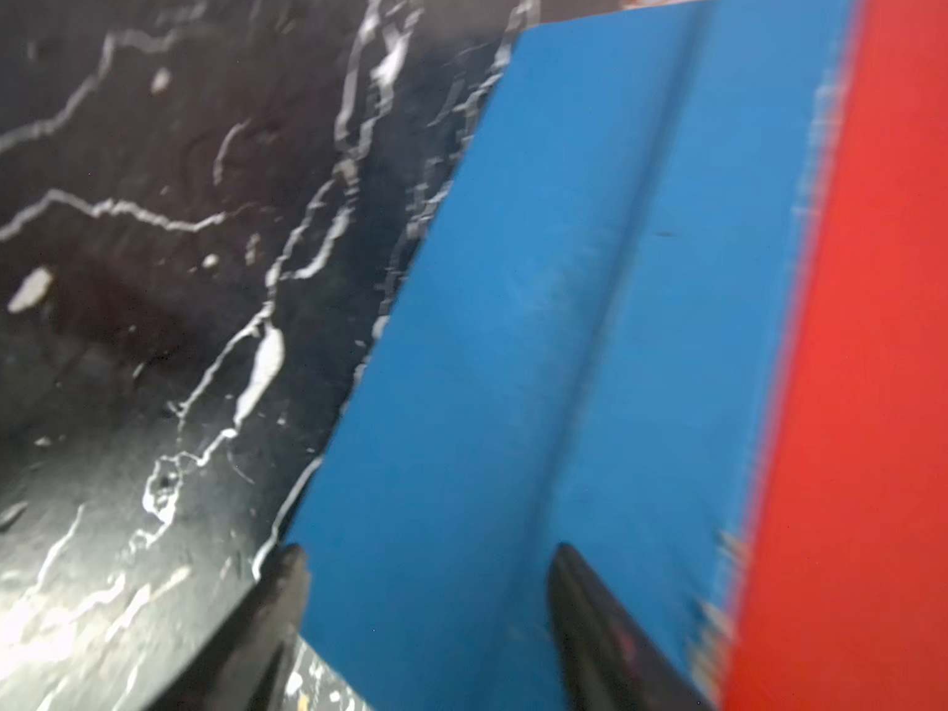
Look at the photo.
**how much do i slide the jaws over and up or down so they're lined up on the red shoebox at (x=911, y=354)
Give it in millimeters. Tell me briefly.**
100 mm to the right and 45 mm up, roughly.

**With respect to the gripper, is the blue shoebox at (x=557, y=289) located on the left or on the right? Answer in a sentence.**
Pretty sure it's right.

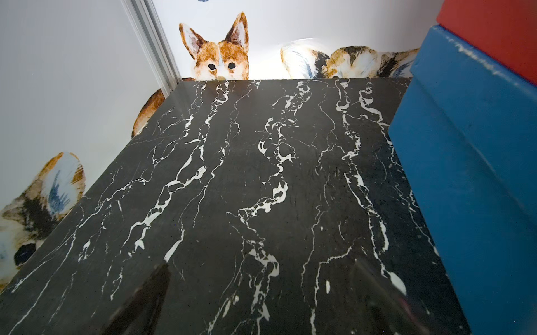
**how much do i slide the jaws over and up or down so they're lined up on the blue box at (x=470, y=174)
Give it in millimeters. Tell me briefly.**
146 mm to the right and 22 mm up, roughly.

